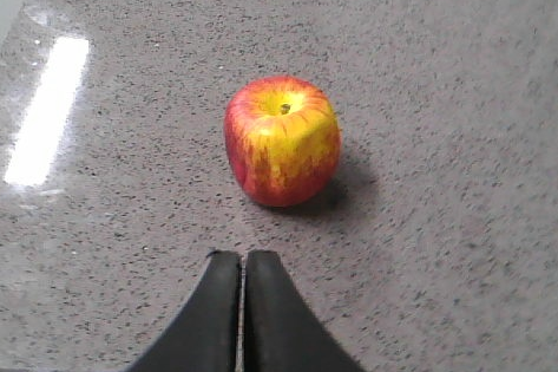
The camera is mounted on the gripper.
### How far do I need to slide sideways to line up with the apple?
2.4 cm right

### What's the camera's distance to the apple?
33.0 cm

